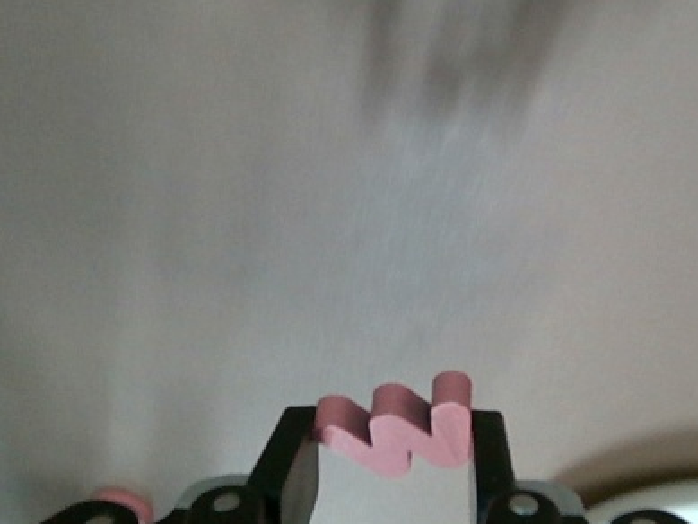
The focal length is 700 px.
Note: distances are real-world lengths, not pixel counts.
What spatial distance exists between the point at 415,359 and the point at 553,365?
0.176ft

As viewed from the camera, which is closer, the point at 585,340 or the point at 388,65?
the point at 388,65

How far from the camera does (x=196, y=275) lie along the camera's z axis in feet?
0.88

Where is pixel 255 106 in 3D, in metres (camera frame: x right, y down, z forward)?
(-0.029, -0.049, 0.221)

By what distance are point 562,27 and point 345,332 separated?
0.464 ft

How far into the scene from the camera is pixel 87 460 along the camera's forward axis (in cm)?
35.5

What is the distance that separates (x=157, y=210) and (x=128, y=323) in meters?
0.06

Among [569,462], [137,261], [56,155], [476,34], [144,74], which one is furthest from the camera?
[569,462]

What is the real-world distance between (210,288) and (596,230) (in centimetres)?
14.3

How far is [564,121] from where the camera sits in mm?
203

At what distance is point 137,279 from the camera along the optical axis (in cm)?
27.5

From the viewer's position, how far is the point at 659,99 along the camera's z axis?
0.19 m

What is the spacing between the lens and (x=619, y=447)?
0.29m

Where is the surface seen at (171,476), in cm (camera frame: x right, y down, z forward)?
(-8.3, 10.1, 35.2)

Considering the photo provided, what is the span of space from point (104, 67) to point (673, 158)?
0.18 metres

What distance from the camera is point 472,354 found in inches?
10.60

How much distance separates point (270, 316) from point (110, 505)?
0.15m

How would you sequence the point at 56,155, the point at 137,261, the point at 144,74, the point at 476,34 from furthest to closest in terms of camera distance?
the point at 137,261
the point at 56,155
the point at 144,74
the point at 476,34

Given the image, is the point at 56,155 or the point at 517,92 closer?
the point at 517,92

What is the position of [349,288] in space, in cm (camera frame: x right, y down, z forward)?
(0.1, 0.9, 25.9)

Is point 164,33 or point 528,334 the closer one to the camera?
point 164,33

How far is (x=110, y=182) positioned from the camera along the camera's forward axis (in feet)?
0.82

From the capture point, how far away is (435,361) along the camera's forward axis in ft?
0.90
